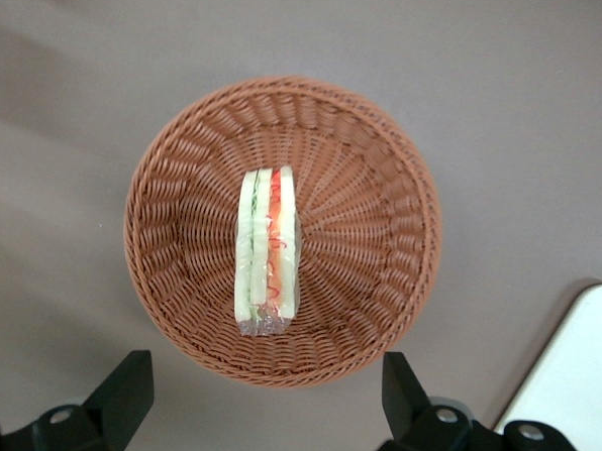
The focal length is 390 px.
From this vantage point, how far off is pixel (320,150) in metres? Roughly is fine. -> 0.39m
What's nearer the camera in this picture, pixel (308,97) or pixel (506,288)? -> pixel (308,97)
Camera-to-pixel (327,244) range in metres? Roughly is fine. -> 0.40m
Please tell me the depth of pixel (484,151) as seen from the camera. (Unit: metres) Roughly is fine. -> 0.40m
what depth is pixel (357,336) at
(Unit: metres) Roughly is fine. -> 0.39m
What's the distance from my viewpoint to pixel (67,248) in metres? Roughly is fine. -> 0.42m
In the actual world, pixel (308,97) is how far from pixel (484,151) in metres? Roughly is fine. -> 0.19m
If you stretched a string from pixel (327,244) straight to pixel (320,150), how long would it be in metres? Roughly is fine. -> 0.09m
